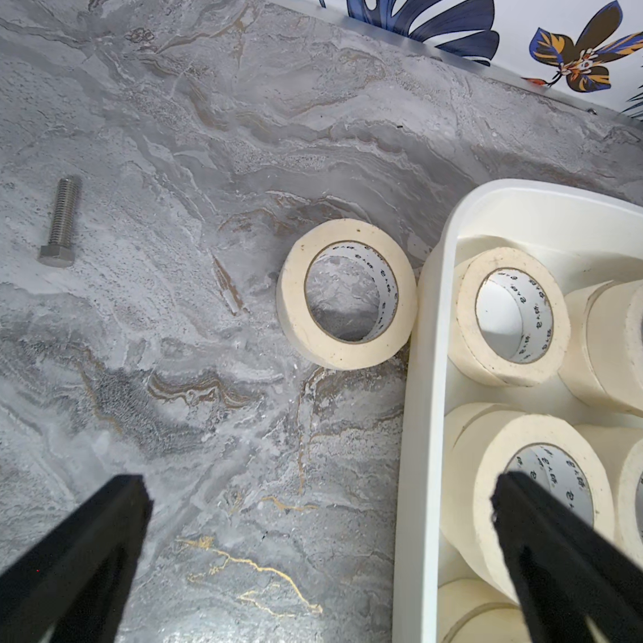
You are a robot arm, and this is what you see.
### If someone named the wrong side of the bolt at 55,254 for the roll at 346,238 from the camera's view, which side would a correction say: right or left?
a: left b: right
b

### Turn the photo upside down with a half-turn. Is the roll then to the right or left of the bolt at 55,254?
a: right b: left
b

